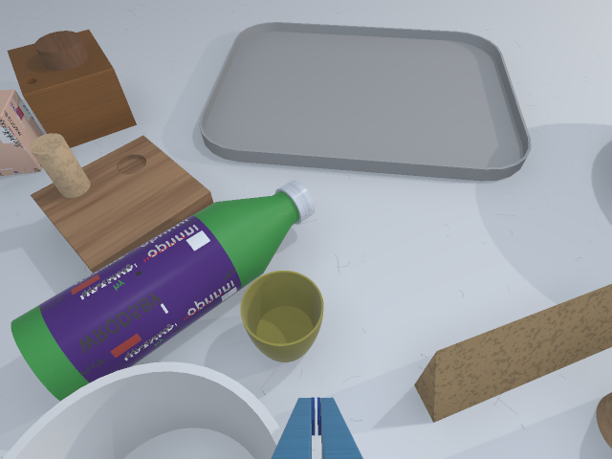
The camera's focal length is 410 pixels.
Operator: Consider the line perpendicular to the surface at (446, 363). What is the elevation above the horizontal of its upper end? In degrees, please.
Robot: Approx. 22°.
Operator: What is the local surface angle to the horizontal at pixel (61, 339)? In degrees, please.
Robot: Approx. 25°.
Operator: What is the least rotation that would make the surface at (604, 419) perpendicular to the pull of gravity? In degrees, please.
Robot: Approx. 90°.
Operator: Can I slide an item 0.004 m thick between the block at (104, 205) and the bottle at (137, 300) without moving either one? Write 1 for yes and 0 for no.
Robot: 1
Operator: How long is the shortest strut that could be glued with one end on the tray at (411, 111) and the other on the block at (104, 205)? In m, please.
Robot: Approx. 0.046 m.
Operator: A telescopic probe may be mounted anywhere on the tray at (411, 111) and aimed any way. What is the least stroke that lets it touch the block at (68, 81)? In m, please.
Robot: Approx. 0.067 m.
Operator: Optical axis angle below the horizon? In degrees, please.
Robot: Approx. 52°.
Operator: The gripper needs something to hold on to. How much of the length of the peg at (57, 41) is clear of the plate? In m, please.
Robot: Approx. 0.017 m.
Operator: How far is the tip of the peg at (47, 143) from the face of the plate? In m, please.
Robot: Approx. 0.042 m.
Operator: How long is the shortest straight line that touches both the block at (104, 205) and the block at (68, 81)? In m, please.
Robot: Approx. 0.067 m.
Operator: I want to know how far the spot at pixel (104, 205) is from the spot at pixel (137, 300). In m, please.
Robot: Approx. 0.103 m.
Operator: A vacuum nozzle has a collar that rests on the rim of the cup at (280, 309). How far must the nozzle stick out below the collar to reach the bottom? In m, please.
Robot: Approx. 0.036 m.
